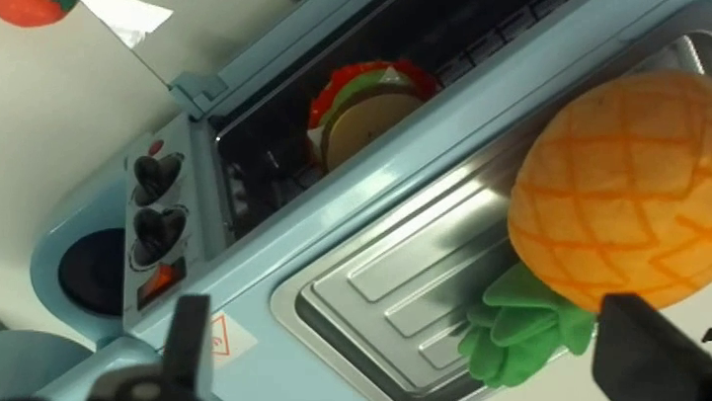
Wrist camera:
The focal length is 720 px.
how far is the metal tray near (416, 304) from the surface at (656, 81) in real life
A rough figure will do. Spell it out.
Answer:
Fifteen centimetres.
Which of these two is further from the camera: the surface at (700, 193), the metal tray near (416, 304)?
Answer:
The metal tray near (416, 304).
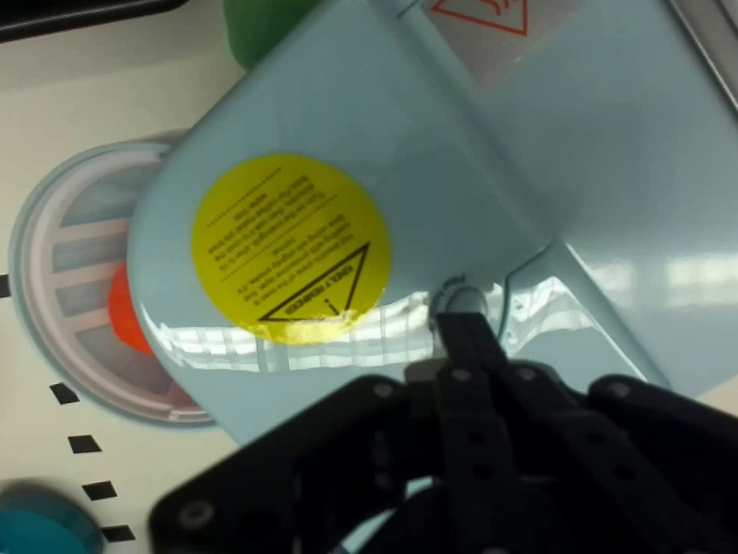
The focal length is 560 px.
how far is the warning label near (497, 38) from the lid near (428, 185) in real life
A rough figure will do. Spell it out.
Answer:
Four centimetres.
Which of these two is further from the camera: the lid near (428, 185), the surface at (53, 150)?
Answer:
The surface at (53, 150).
